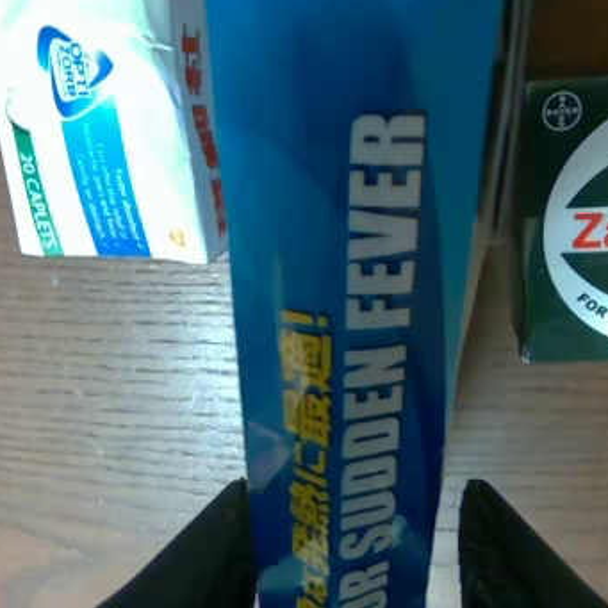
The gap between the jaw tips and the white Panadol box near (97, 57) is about 10.5 cm.
